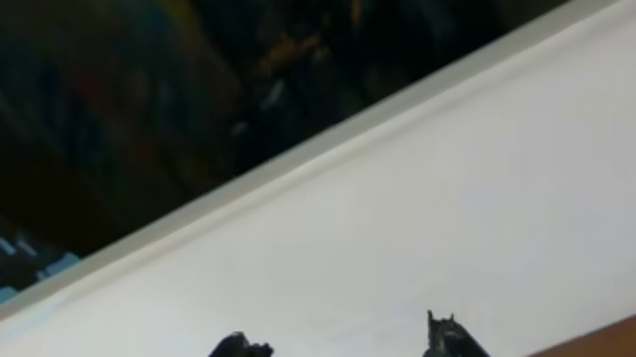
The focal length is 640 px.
Q1. If I drew a straight line from the surface at [8, 350] to the surface at [124, 285], how long would it be? Tell me briefly.
A1. 21cm or so.

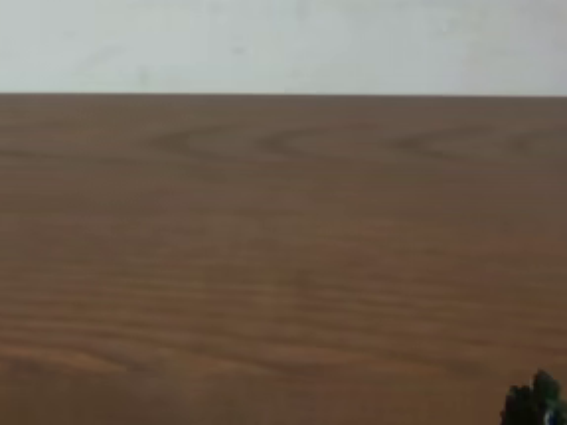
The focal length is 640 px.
Q2. If I drew a straight line from the surface at [313, 172] to the surface at [87, 358], how long would it be? Tell me briefly.
A2. 24cm or so.

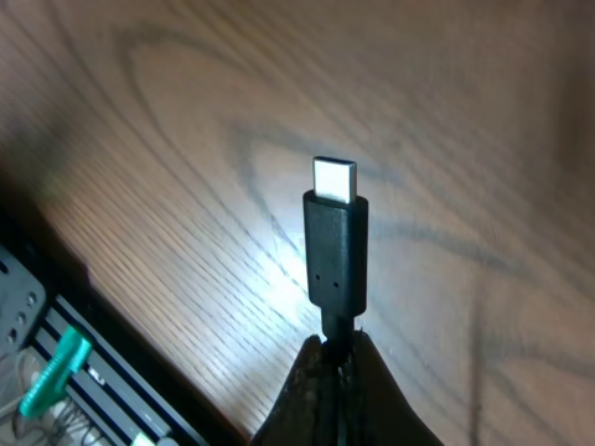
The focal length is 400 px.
Q3. If I drew a straight line from the surface at [497, 25] to the surface at [435, 380], how long would it be? Tell me briefly.
A3. 20cm or so.

